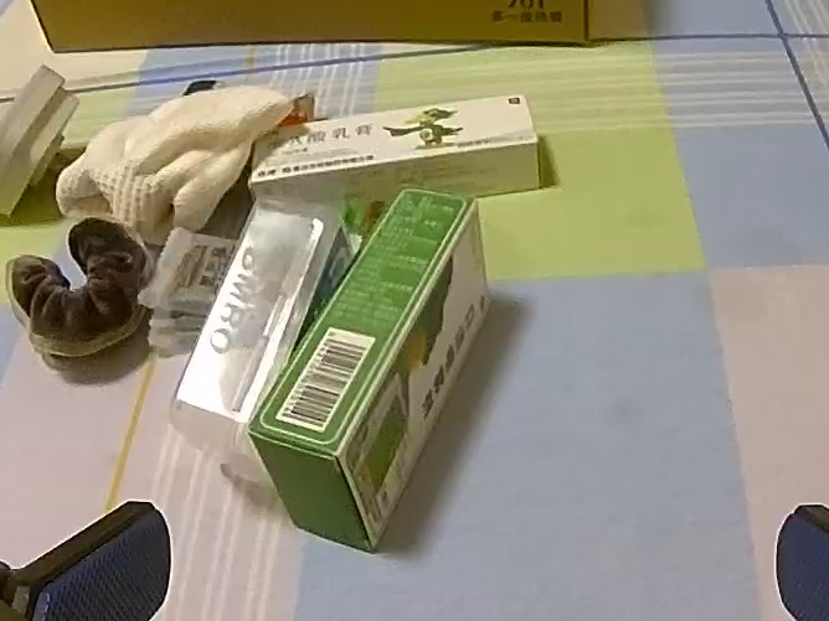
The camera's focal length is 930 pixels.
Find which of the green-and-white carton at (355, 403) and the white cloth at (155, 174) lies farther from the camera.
I'd go with the white cloth.

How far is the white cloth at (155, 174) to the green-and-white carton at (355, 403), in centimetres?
It's about 15.7 centimetres.

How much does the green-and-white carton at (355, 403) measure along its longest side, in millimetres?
Maybe 128 millimetres.

